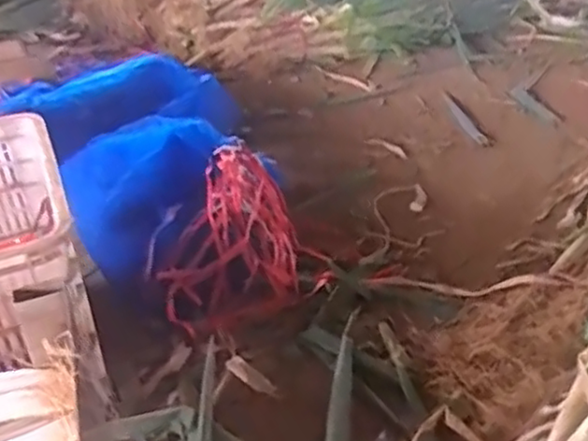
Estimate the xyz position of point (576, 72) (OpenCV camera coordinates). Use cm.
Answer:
(74.7, -39.2, 173.3)

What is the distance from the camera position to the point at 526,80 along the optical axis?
1.72m

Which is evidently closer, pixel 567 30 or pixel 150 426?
pixel 150 426

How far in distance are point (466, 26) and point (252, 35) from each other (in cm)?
61.5

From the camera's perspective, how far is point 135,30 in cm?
205.8

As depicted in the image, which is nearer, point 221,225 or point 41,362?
point 41,362

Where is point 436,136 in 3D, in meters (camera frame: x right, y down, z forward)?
(0.317, -0.187, 1.484)

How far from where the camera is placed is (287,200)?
118.3cm

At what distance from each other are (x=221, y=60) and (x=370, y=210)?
2.472 feet

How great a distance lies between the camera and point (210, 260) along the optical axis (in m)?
1.06

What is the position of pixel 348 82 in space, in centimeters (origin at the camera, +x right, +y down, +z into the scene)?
(14.1, -35.9, 174.1)

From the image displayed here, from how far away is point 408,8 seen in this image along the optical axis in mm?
1924

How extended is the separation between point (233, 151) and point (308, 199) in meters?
0.16

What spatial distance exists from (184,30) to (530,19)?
3.623ft

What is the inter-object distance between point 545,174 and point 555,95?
362 millimetres

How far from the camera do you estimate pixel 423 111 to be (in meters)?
1.58

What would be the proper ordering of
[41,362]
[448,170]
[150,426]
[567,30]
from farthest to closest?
[567,30]
[448,170]
[150,426]
[41,362]

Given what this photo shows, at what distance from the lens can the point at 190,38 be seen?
1830mm

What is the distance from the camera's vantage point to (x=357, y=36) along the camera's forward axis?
1.84 m

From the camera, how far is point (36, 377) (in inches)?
21.81

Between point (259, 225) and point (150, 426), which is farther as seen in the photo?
point (259, 225)

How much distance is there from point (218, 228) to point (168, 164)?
0.18m

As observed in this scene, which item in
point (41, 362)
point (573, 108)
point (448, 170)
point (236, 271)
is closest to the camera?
point (41, 362)
